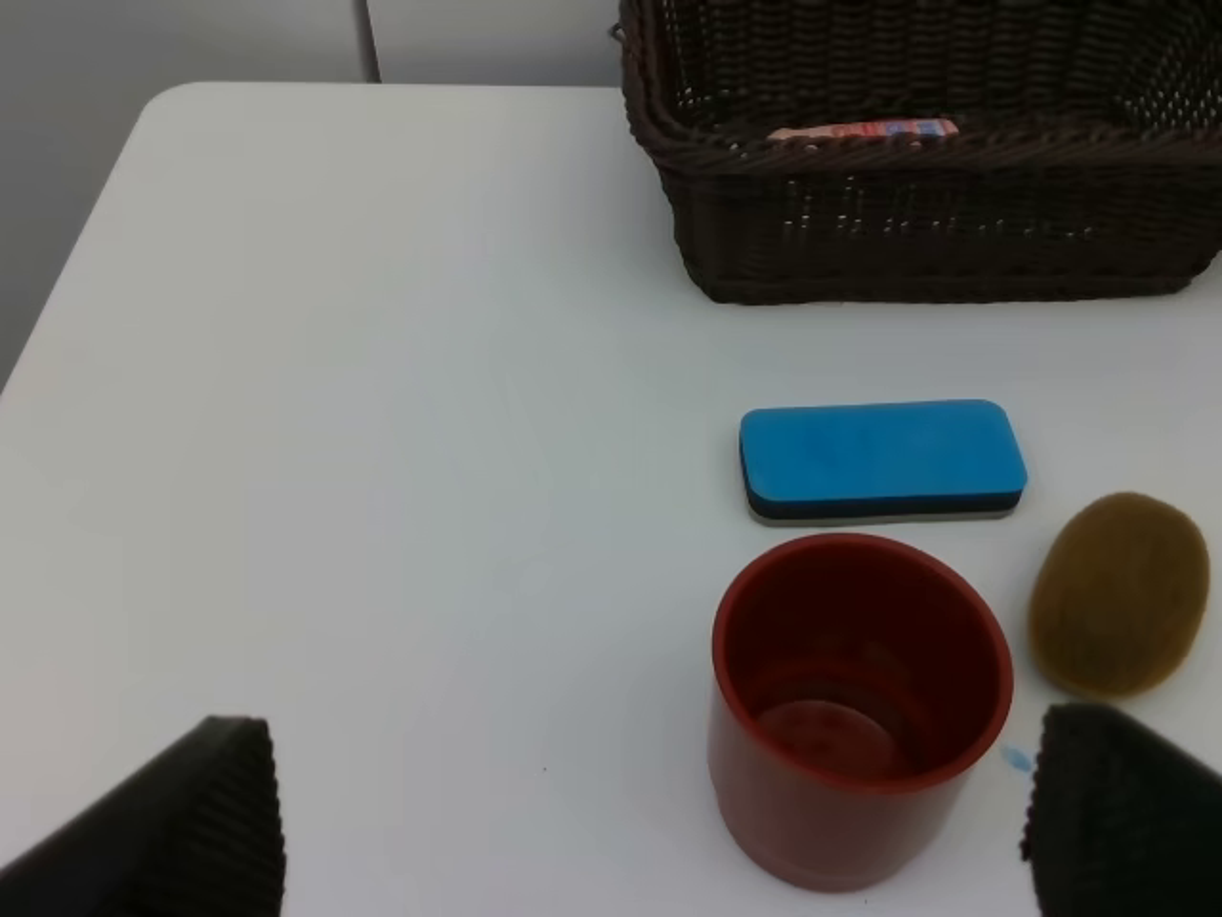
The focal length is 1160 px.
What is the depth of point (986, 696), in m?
0.332
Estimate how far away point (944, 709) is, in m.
0.367
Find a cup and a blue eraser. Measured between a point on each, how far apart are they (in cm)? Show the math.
Cup: at (863, 669), depth ~ 39.3 cm
Blue eraser: at (923, 457), depth ~ 47.0 cm
Gap in the image plane ~ 8.2 cm
Depth gap = 47.0 - 39.3 = 7.7 cm
Total distance = sqrt(gap in the image plane**2 + depth gap**2) = sqrt(8.2**2 + 7.7**2) = 11.2 cm
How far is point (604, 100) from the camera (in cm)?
65.7
